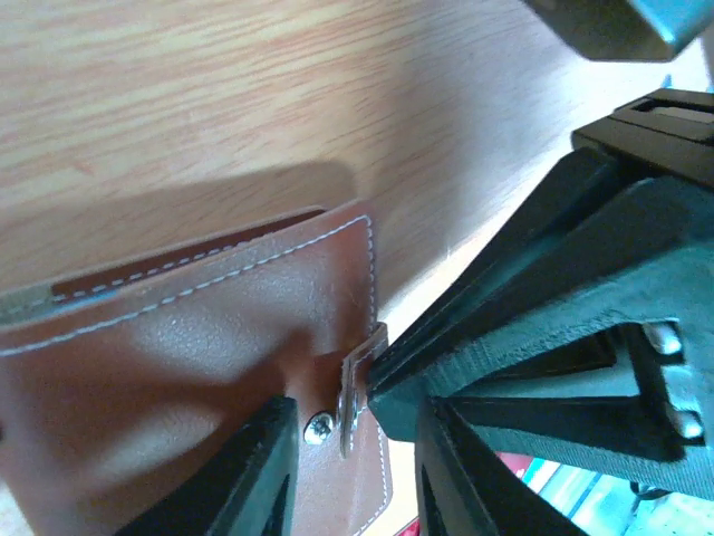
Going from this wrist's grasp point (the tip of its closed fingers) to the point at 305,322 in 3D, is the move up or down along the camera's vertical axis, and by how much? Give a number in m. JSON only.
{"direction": "up", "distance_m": 0.020}

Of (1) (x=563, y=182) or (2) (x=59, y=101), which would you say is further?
(1) (x=563, y=182)

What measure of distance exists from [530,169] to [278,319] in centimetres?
11.1

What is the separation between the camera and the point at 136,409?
0.270 ft

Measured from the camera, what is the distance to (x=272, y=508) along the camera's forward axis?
0.083m

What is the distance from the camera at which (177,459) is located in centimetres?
9.1

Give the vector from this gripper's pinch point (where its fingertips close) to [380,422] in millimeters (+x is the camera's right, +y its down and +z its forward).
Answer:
(6, 5, 12)

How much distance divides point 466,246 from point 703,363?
0.259ft

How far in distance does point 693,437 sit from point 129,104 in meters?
0.119

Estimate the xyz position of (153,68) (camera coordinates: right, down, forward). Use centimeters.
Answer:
(-3.3, -3.2, 7.2)

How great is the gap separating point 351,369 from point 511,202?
0.086 meters

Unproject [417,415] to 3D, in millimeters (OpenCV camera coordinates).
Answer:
(15, 35, 101)

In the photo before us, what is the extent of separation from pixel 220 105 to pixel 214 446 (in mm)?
71

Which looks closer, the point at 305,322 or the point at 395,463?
the point at 305,322

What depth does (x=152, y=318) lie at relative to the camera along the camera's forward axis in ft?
0.261

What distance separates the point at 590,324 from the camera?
0.251 feet

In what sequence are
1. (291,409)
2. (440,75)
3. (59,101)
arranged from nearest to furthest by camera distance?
1. (59,101)
2. (291,409)
3. (440,75)

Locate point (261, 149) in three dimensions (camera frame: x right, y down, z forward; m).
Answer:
(-0.019, -0.023, 0.089)

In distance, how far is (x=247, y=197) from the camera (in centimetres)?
9.0

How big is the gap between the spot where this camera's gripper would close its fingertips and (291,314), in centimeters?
2.7

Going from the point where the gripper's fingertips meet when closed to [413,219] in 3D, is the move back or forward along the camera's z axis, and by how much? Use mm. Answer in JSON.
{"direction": "forward", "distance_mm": 31}

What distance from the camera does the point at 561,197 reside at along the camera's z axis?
0.099m

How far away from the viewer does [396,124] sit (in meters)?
0.110

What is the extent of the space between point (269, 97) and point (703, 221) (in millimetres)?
77

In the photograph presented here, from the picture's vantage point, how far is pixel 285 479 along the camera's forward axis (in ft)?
0.294

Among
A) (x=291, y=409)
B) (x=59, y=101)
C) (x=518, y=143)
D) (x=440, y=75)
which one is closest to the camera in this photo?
(x=59, y=101)

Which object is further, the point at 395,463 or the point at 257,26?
the point at 395,463
